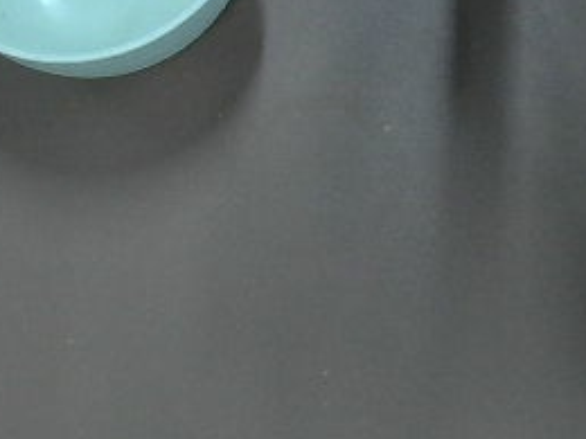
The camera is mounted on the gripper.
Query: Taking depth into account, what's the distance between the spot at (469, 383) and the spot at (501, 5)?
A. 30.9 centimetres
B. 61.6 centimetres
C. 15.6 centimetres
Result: C
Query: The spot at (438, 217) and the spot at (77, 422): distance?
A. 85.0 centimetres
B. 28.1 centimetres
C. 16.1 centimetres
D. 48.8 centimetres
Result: C
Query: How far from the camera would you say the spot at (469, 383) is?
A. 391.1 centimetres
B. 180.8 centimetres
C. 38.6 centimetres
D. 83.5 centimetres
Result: C
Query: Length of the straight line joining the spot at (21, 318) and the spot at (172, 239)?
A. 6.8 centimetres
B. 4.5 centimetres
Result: A
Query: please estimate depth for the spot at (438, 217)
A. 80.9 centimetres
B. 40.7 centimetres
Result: B
